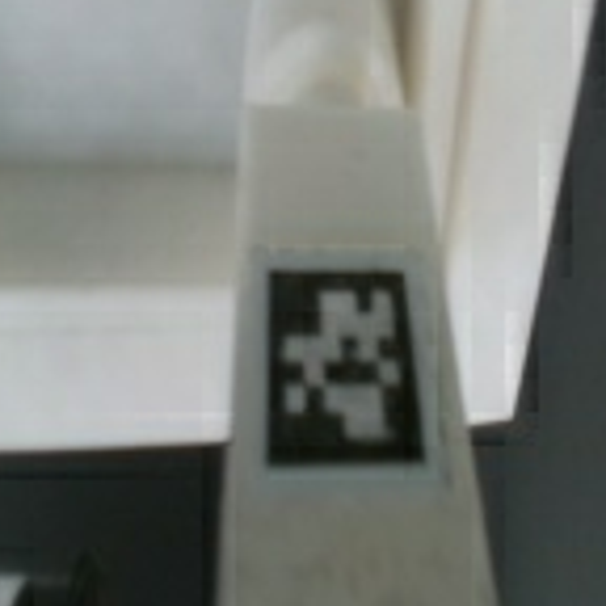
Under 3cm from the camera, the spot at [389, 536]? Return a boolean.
False
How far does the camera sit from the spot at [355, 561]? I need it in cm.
7.5cm.
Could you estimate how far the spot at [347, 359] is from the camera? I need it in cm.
8.8cm.
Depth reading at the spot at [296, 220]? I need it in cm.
10.0cm.
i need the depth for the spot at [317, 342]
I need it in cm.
9.0cm.
